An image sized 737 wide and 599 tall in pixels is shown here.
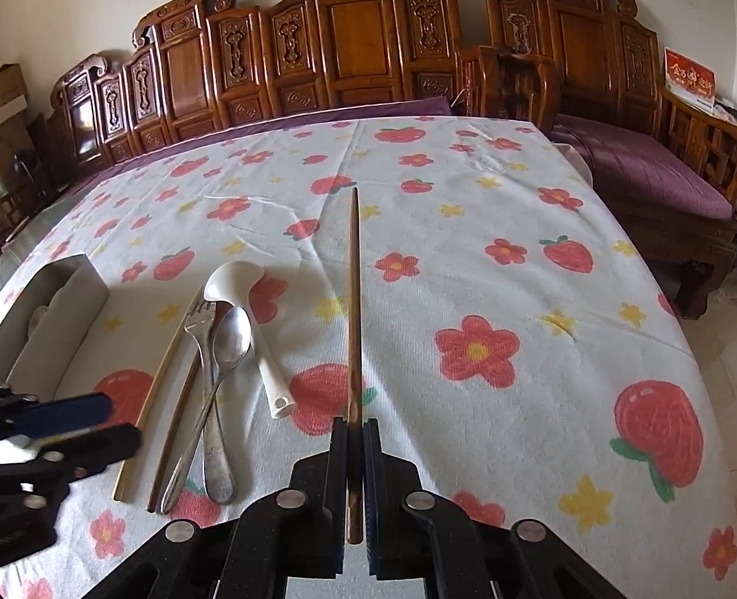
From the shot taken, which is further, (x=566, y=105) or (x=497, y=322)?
(x=566, y=105)

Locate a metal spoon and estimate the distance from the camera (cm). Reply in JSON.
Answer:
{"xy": [233, 340], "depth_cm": 22.9}

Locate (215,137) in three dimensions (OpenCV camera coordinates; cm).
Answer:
(-54.9, -61.4, 112.7)

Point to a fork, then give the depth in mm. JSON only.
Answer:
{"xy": [200, 322], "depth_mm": 242}

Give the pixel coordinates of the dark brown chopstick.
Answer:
[353, 322]

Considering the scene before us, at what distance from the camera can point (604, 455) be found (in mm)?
154

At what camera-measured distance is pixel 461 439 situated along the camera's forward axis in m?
0.18

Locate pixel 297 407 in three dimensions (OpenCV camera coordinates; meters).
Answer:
(-0.042, 0.063, 0.200)

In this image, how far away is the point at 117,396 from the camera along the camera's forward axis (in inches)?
8.56

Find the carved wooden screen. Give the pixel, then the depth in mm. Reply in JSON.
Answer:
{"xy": [345, 40], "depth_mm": 1011}

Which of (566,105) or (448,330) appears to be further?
(566,105)

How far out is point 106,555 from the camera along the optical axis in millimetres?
128

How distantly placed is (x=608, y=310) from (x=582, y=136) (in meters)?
0.78

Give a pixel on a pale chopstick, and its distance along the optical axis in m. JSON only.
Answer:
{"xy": [150, 397], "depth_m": 0.211}

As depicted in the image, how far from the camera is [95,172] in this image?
135.9cm

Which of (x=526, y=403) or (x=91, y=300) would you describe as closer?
(x=526, y=403)

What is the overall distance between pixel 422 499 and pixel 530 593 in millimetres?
36

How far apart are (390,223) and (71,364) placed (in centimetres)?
34.0

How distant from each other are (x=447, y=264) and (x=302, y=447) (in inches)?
7.00

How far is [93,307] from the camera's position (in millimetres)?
288

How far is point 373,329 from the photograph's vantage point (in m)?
0.24

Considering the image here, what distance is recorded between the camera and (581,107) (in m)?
0.97

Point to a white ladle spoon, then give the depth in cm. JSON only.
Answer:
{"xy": [241, 293], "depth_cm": 25.3}
